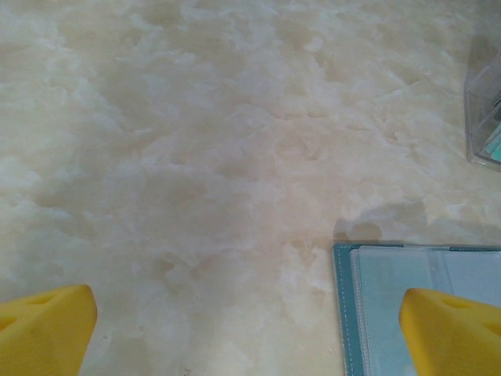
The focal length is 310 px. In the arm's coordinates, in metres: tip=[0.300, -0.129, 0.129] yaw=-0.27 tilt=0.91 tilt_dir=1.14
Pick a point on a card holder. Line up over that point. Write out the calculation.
Card holder: at (389, 301)
Going straight down, the gripper lands at: (210, 319)
Error right in the image ≈ 0.121 m
Error up in the image ≈ 0.013 m
Image right, in the arm's axes = (cos(yaw), sin(yaw)) = (cos(-0.27), sin(-0.27)) = (0.964, -0.267)
Image up, in the arm's axes = (-sin(yaw), cos(yaw)) = (0.267, 0.964)
Move = error right × image right + error up × image up = 0.121 × (0.964, -0.267) + 0.013 × (0.267, 0.964) = (0.120, -0.020) m
Target = tip + move = (0.300, -0.129) + (0.120, -0.020) = (0.420, -0.149) m
Length of the move = √(0.120² + (-0.020)²) = 0.122 m
Already lined up (within 0.02 m)? 0.122 ≥ 0.02, so no
